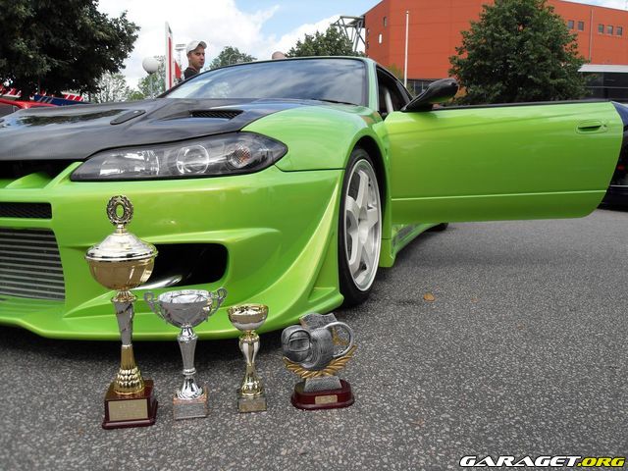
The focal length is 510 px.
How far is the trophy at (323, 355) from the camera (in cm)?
110.9
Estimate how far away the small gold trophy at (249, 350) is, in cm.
107.7
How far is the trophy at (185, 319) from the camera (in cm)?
104.8
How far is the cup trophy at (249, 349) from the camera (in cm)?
107.7
